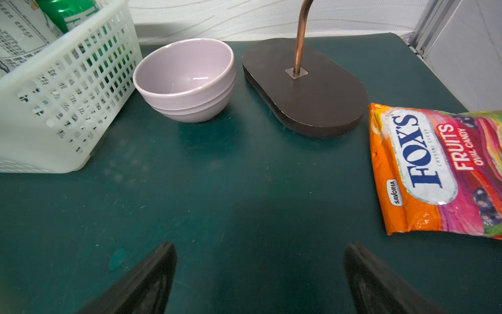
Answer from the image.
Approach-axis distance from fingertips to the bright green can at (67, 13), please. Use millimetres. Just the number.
235
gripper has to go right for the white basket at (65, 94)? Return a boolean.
False
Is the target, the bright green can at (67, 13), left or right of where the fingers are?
left
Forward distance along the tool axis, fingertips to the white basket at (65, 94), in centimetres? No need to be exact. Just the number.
12
